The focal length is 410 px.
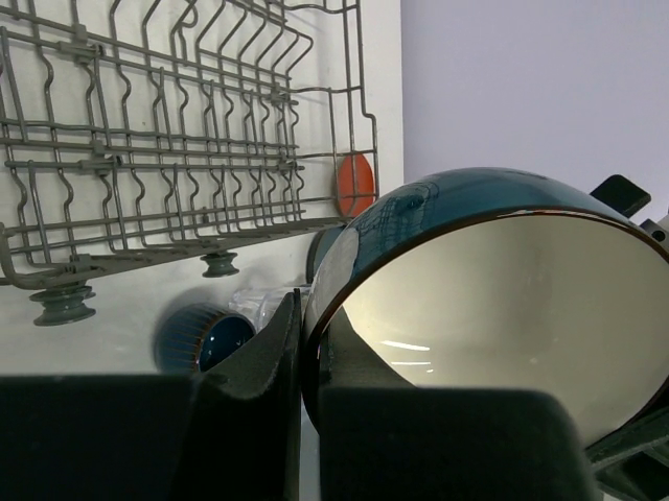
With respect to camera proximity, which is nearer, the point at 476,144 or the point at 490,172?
the point at 490,172

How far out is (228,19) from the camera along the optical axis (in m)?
0.430

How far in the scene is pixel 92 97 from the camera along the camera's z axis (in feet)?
1.030

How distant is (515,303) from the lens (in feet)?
0.518

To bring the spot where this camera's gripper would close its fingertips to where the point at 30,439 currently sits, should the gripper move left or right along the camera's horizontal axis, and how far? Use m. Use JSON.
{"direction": "left", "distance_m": 0.017}

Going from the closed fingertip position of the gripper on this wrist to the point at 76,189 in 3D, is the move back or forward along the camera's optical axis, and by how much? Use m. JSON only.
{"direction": "forward", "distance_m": 0.157}

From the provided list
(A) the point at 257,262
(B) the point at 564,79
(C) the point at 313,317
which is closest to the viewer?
(C) the point at 313,317

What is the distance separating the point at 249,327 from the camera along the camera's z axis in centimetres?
40.1

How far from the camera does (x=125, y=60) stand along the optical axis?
33.6cm

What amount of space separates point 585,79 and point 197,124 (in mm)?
691

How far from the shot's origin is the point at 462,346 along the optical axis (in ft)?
0.545

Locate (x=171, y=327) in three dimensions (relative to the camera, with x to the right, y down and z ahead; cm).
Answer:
(-14.6, 6.7, 36.9)

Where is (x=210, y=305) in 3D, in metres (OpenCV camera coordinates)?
(-0.118, 0.050, 0.393)

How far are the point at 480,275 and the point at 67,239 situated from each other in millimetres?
292

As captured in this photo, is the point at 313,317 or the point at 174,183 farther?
the point at 174,183

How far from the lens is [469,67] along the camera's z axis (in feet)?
2.674

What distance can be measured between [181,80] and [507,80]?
648 millimetres

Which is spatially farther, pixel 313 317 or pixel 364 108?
pixel 364 108

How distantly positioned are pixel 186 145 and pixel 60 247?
14.8cm

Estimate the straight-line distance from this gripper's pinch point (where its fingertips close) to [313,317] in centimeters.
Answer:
3.8

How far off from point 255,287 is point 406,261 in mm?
361

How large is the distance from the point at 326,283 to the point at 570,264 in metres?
0.088

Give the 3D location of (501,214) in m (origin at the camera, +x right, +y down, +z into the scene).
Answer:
(0.038, -0.009, 0.093)

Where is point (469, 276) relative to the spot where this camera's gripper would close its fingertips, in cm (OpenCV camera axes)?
(5.8, -0.9, 0.8)

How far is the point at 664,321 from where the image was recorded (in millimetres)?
125

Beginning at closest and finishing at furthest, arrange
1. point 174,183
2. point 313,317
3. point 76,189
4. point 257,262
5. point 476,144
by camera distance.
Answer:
point 313,317, point 76,189, point 174,183, point 257,262, point 476,144

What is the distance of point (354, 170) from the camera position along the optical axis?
1.937 feet
